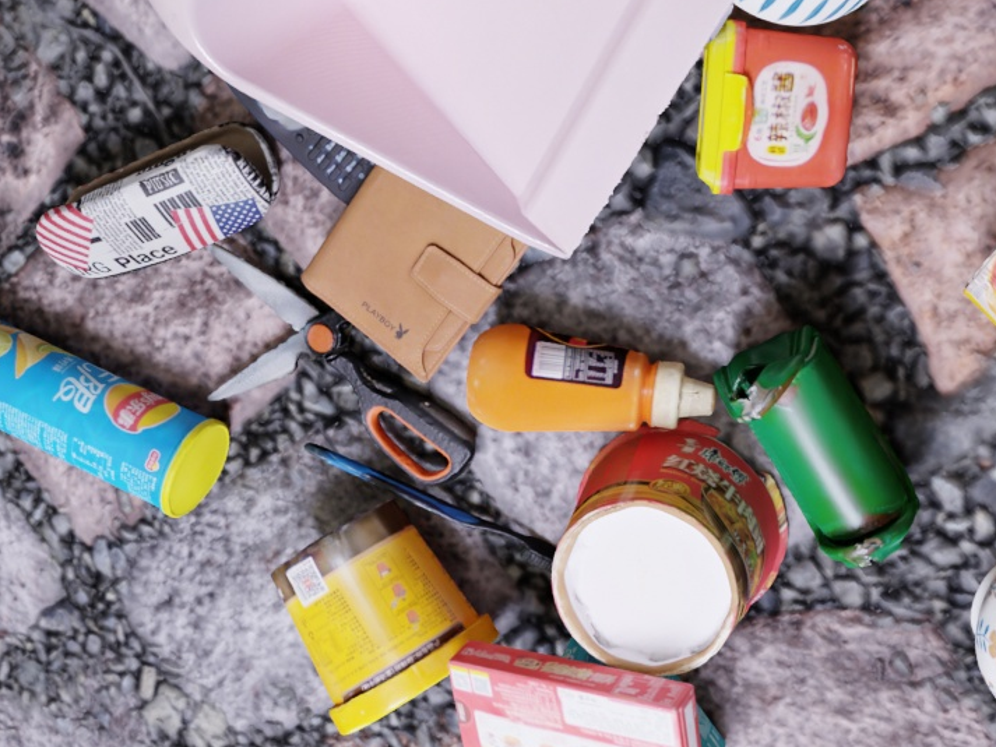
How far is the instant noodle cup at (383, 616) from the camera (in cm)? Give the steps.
Edges: (331, 719), (493, 622)
True span across the line of sight ≈ 12.2 cm
Span in pixels = √((493 - 331)² + (719 - 622)²) = 189 px
Focal length ≈ 1280 px
Distance from the camera = focal length × true span / span in pixels = 1280 × 12.2 / 189 = 82.6 cm
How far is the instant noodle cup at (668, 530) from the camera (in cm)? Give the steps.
Edges: (683, 420), (681, 673)
True span across the line of sight ≈ 15.2 cm
Span in pixels = √((683 - 681)² + (673 - 420)²) = 253 px
Distance from the camera = focal length × true span / span in pixels = 1280 × 15.2 / 253 = 76.9 cm
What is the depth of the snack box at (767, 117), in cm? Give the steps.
Edges: (730, 18), (730, 193)
True span across the line of sight ≈ 9.6 cm
Span in pixels = 193 - 18 = 175 px
Distance from the camera = focal length × true span / span in pixels = 1280 × 9.6 / 175 = 70.2 cm
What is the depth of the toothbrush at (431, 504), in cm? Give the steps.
Edges: (310, 442), (552, 557)
True span across the line of sight ≈ 17.5 cm
Span in pixels = √((552 - 310)² + (557 - 442)²) = 268 px
Distance from the camera = focal length × true span / span in pixels = 1280 × 17.5 / 268 = 83.6 cm
